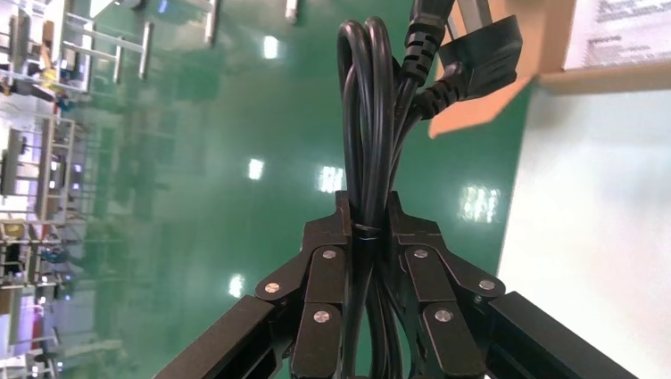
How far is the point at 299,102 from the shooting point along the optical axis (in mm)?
1772

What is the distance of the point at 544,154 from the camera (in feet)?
1.121

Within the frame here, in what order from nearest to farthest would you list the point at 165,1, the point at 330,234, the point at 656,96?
1. the point at 330,234
2. the point at 656,96
3. the point at 165,1

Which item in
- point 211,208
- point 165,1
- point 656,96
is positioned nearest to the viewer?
point 656,96

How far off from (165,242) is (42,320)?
374.2 centimetres

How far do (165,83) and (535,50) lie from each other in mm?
2899

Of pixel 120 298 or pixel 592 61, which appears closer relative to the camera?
pixel 592 61

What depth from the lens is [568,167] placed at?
0.328 metres

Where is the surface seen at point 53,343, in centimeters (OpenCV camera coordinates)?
(-334.7, 183.9, 458.0)

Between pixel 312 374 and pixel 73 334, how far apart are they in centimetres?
511.7

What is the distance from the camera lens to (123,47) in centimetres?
350.7

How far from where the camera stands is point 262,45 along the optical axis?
199.7 cm

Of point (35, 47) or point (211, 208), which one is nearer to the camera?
point (211, 208)

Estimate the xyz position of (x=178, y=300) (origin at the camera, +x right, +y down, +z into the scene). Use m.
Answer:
(-0.997, 0.707, 2.463)

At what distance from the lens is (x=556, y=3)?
34.7 cm

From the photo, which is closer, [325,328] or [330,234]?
[325,328]

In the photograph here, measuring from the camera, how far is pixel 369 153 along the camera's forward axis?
144mm

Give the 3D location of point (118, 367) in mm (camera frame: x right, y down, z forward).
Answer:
(-1783, 1468, 3149)

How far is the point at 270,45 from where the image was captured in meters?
1.949

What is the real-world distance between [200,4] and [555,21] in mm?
2511

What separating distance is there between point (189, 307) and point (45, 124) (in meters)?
4.067

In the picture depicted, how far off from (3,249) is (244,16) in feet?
15.670

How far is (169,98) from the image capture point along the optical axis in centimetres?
274.8
